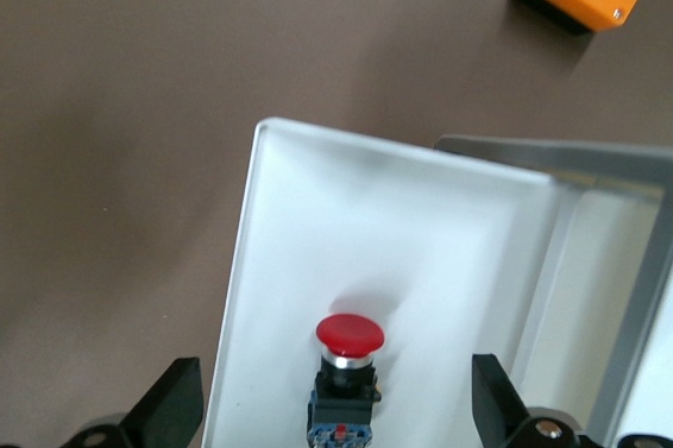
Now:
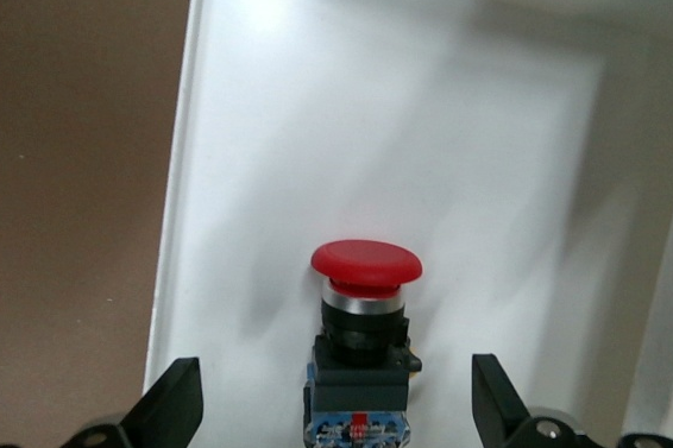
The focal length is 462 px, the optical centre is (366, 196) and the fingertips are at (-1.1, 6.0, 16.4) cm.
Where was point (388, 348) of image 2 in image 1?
[361, 386]
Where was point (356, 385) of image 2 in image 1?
[340, 408]
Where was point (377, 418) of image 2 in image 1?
[352, 428]
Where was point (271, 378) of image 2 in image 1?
[287, 397]
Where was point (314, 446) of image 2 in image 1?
[313, 442]
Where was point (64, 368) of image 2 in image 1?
[129, 365]
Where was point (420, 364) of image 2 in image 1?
[380, 396]
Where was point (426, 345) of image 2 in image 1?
[385, 384]
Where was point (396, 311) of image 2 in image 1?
[367, 365]
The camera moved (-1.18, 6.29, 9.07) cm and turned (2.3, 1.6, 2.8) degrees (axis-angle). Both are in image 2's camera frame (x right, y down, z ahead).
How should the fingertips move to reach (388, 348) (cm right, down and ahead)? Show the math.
Same point in image 1: (361, 386)
Lens distortion: small
With the camera's turn undone = (361, 386) rotated by (-2.3, -1.6, -2.8) degrees = (358, 408)
Parallax in y = 408 − 348 = 60 px
Pixels from centre = 408 − 196 = 212 px
Depth = (focal length × move down − pixels from centre × move ahead) ÷ parallax = (462 × 6.29 − 212 × 9.07) ÷ 60 = (2905.98 − 1922.84) ÷ 60 = 983.14 ÷ 60 = 16.4 cm
Right of the camera = (x − centre x) × depth ÷ focal length = (388 − 366) × 16.4 ÷ 462 = 0.8 cm
Down from the camera = (y − centre y) × depth ÷ focal length = (348 − 196) × 16.4 ÷ 462 = 5.4 cm
Offset = (right, down, depth) − fingertips = (0.8, 5.4, 16.4) − (-1.1, 6.0, 16.4) = (1.9, -0.6, 0.0) cm
Between the fingers? yes
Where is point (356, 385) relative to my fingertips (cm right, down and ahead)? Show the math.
Same point in image 1: (340, 408)
Lens distortion: small
With the camera's turn undone = (340, 408) rotated by (-2.3, -1.6, -2.8) degrees = (337, 433)
Parallax in y = 433 − 385 = 48 px
Pixels from centre = 433 − 196 = 237 px
Depth = (focal length × move down − pixels from centre × move ahead) ÷ parallax = (462 × 6.29 − 237 × 9.07) ÷ 48 = (2905.98 − 2149.59) ÷ 48 = 756.39 ÷ 48 = 15.8 cm
Right of the camera = (x − centre x) × depth ÷ focal length = (356 − 366) × 15.8 ÷ 462 = -0.3 cm
Down from the camera = (y − centre y) × depth ÷ focal length = (385 − 196) × 15.8 ÷ 462 = 6.5 cm
Offset = (right, down, depth) − fingertips = (-0.3, 6.5, 15.8) − (-1.1, 6.0, 16.4) = (0.8, 0.5, -0.6) cm
Between the fingers? yes
